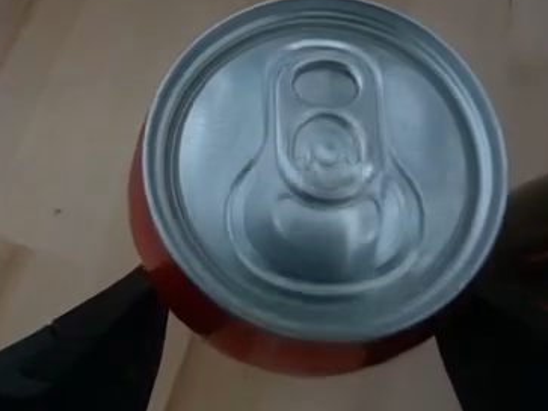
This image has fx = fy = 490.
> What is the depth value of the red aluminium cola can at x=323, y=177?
The depth is 7.7 cm.
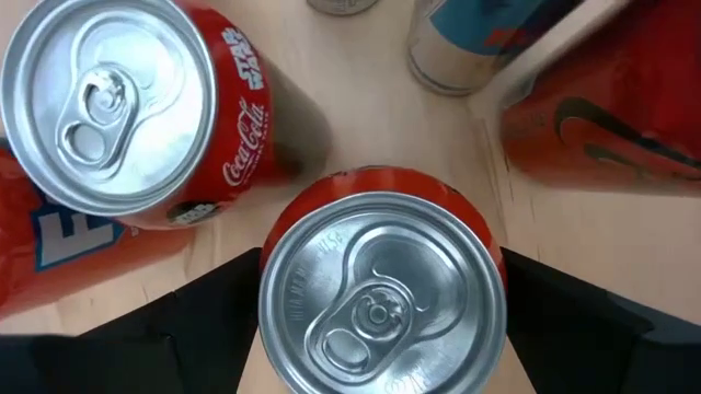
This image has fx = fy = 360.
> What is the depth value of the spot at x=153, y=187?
The depth is 7.9 cm.
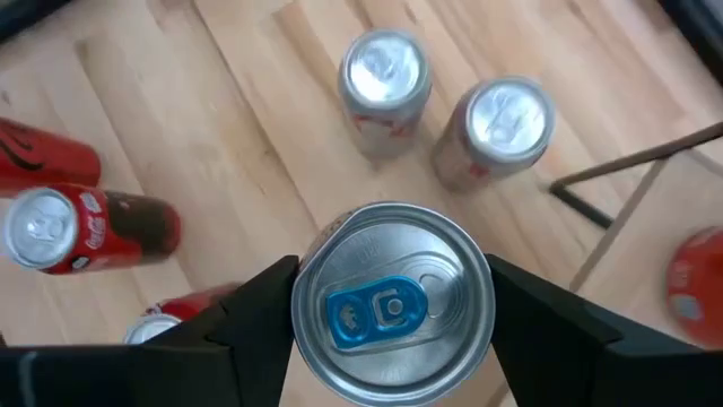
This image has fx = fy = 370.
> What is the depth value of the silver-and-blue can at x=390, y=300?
The depth is 9.2 cm.
